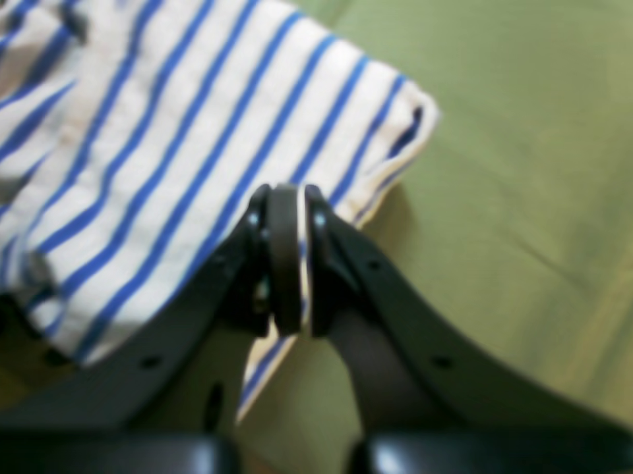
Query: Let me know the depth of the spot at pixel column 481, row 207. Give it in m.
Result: Around 0.214 meters.
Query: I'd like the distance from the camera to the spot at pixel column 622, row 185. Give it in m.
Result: Around 0.221 meters.
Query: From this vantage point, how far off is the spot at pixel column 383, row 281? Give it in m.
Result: Around 0.079 meters.
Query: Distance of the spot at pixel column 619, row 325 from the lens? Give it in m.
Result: Around 0.209 meters.
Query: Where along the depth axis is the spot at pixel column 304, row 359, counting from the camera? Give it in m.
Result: Around 0.194 meters.
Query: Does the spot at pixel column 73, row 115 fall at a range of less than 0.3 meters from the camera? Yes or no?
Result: Yes.
